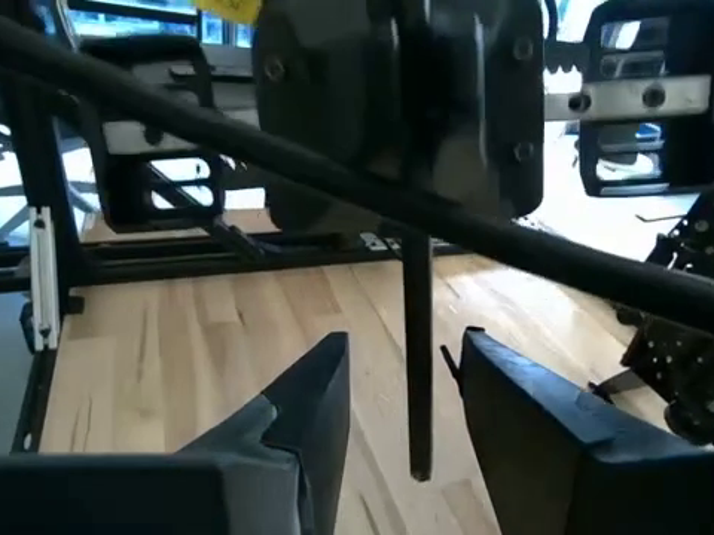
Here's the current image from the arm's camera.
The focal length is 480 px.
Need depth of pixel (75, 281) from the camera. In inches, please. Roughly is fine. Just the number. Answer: 23
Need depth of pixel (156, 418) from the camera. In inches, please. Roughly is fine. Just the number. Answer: 18
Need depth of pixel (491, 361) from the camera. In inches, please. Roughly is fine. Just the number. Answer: 3
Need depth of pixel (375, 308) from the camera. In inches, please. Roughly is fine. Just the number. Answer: 25
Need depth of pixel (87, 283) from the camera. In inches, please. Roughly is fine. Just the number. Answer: 23
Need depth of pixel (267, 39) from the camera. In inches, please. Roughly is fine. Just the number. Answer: 4
